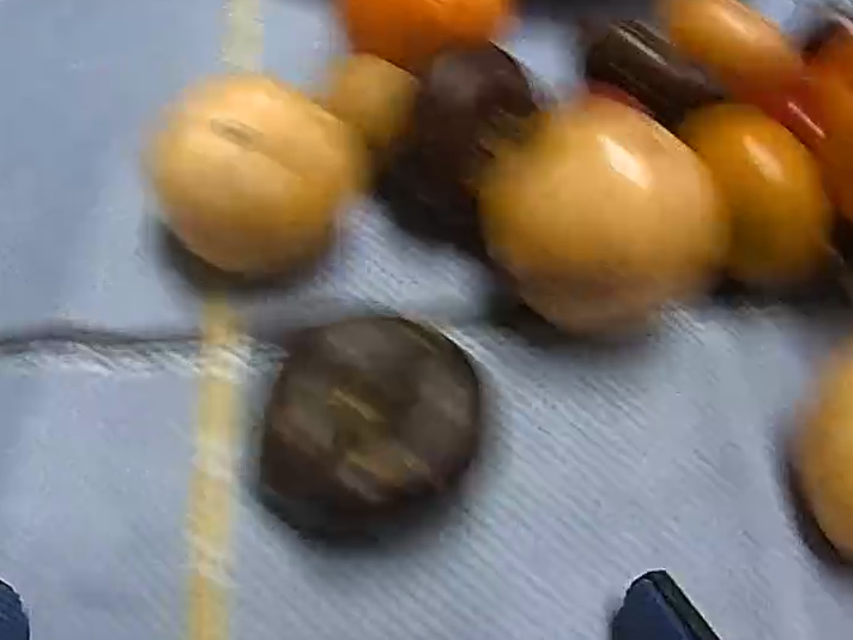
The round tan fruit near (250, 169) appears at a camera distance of 0.14 m.
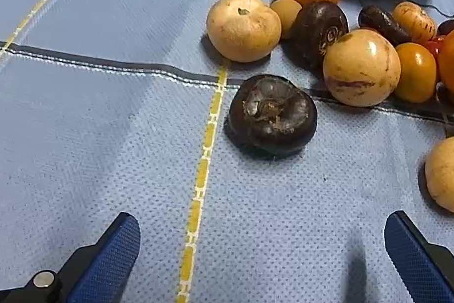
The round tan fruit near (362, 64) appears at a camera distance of 0.15 m.
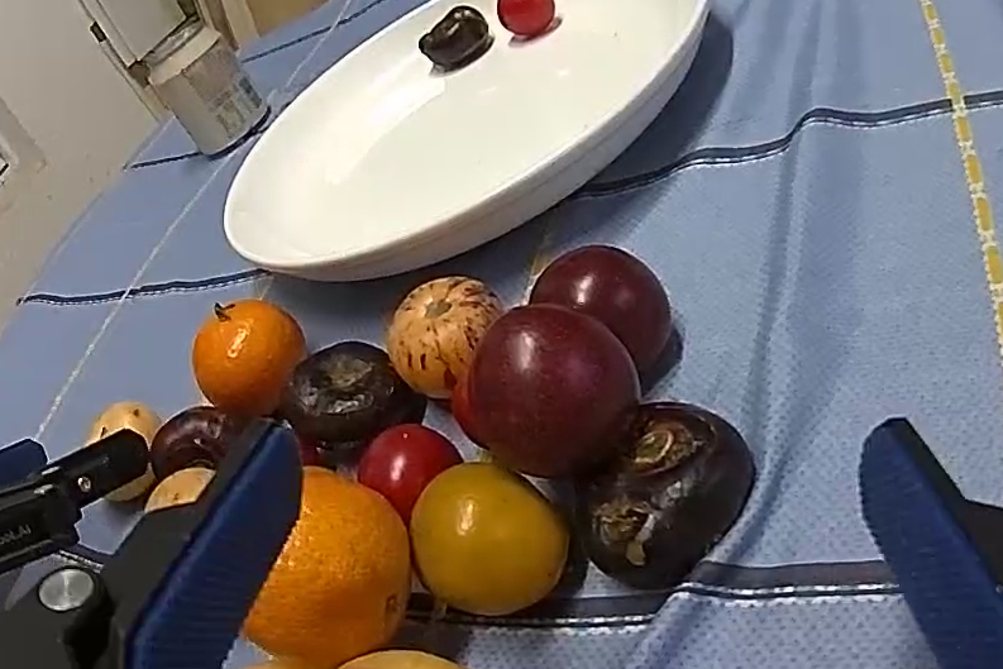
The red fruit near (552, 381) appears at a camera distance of 0.17 m.
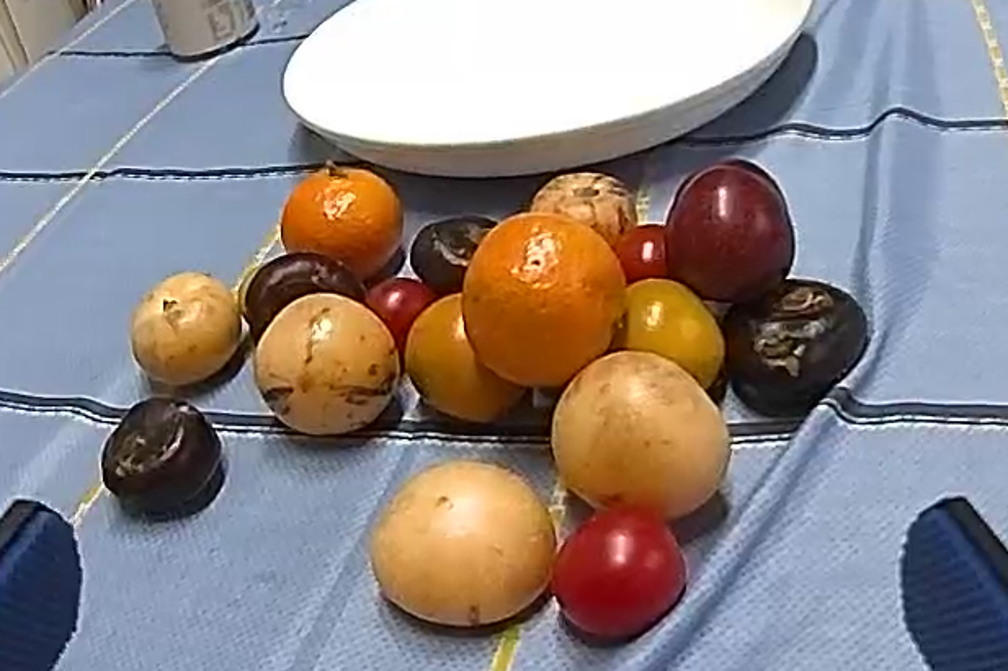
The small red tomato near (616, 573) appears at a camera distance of 0.22 m.
